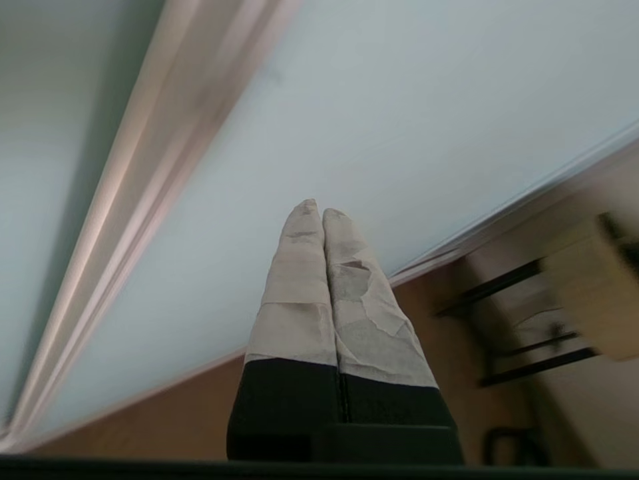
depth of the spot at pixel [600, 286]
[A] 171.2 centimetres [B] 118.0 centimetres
B
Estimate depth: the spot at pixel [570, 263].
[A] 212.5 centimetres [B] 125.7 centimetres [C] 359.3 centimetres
B
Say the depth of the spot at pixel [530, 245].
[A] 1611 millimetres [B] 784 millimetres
A
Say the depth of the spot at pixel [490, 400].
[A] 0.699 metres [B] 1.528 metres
B
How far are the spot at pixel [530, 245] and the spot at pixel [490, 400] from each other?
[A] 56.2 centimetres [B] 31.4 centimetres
A
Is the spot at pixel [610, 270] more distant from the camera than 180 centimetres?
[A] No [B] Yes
A
